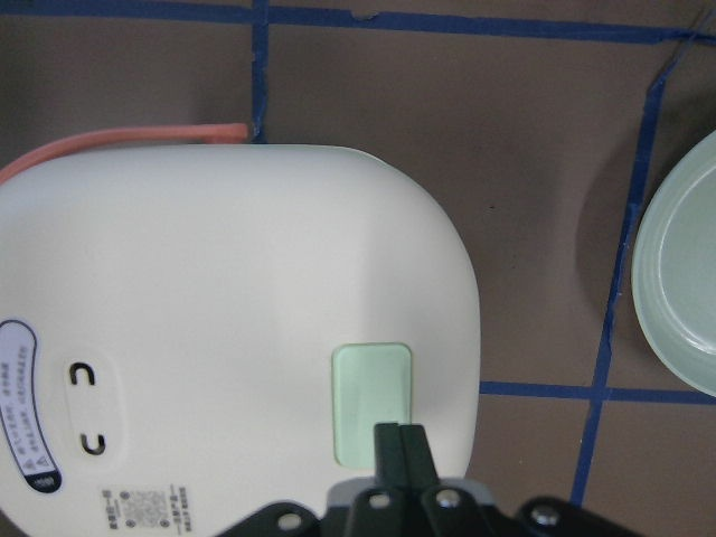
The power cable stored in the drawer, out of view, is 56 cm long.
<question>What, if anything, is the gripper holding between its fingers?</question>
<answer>Nothing visible</answer>
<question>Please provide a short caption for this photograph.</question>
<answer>White appliance on a blue-taped brown surface</answer>
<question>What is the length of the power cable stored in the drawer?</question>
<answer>56 cm</answer>
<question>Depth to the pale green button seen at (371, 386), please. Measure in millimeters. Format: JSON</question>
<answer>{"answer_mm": 179}</answer>
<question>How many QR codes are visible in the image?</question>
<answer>One</answer>
